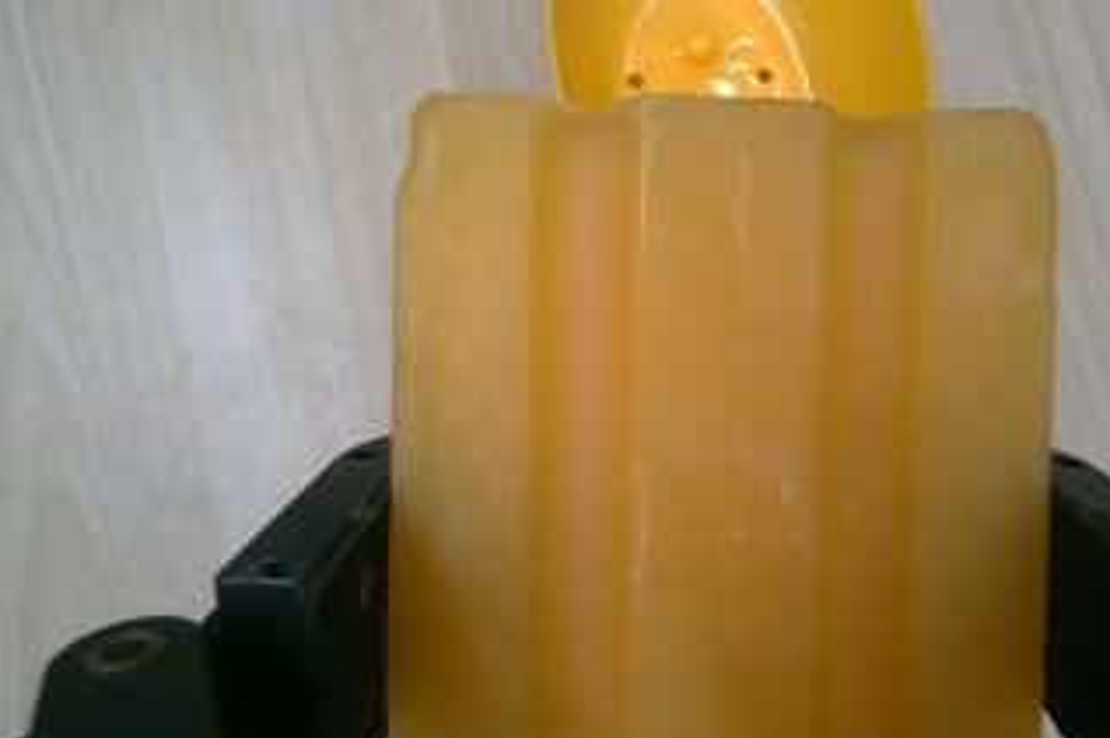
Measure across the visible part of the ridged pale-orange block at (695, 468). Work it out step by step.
Real size ~ 6.7 cm
Edge pixels: (394, 465), (1049, 473)
Size in pixels = sqrt((1049 - 394)**2 + (473 - 465)**2) = 655 px
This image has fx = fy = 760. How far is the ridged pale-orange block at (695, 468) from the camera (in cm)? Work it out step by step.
Distance = focal length * real size / size in pixels = 760 * 6.7 / 655 = 7.8 cm
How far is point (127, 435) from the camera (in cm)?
18.9
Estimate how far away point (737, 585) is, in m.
0.07
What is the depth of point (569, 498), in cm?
7.5
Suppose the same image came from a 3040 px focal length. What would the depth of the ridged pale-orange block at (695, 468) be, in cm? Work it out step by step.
Distance = focal length * real size / size in pixels = 3040 * 6.7 / 655 = 31.1 cm
